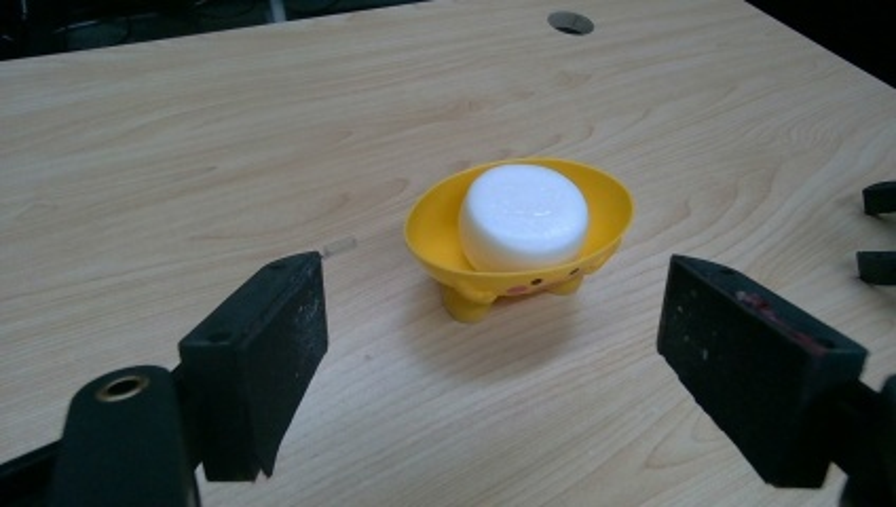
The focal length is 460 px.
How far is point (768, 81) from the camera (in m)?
0.448
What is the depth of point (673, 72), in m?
0.441
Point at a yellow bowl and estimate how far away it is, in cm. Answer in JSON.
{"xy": [474, 288], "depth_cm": 22.2}
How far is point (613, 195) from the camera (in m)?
0.257
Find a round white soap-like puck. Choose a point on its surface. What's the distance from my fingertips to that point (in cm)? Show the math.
Where the fingertips would meet: at (487, 284), depth ≈ 11.4 cm
Round white soap-like puck: at (525, 210), depth ≈ 22.8 cm
Ahead = object depth - fingertip depth = 22.8 - 11.4 = 11.4 cm
Right of the fingertips ≈ 2.9 cm
Down from the fingertips ≈ -2.9 cm
Straight-line distance = √(ahead² + right² + down²) = √(11.4² + 2.9² + (-2.9)²) = 12.1 cm
